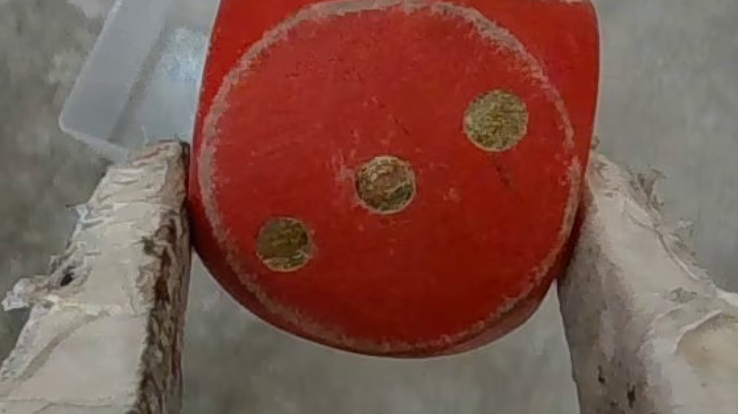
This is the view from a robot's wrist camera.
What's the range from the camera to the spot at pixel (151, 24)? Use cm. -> 75.2 centimetres
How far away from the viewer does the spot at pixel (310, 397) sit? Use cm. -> 65.4 centimetres
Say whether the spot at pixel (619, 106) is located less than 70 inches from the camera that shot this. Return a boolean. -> True
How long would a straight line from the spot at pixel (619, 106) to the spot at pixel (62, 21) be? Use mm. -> 495 millimetres
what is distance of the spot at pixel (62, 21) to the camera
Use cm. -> 75.3 centimetres
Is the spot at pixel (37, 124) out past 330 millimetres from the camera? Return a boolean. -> True
